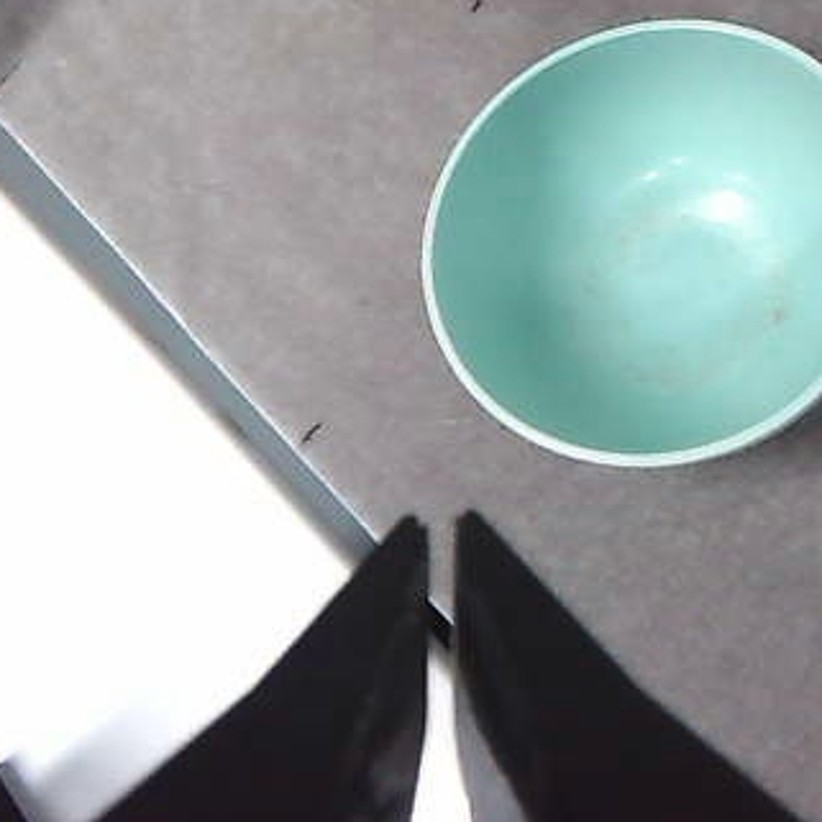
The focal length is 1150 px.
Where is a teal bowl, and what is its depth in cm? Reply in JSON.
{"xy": [661, 221], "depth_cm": 34.3}
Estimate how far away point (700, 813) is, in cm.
7.0
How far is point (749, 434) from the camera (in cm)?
27.7
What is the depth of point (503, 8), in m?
0.395
